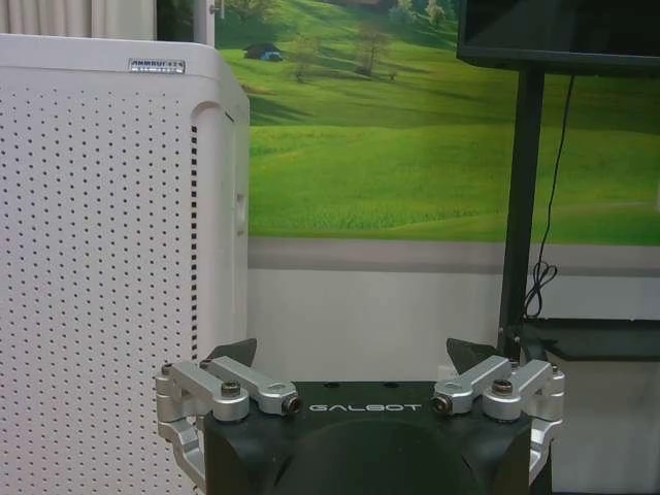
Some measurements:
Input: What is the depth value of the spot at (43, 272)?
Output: About 52.9 cm
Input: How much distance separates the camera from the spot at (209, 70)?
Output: About 52.0 cm
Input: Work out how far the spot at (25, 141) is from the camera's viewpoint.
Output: About 50.9 cm
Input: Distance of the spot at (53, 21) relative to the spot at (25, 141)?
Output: About 51.5 cm
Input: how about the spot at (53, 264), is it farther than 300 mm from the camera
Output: Yes
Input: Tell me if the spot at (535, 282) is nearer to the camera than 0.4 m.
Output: No
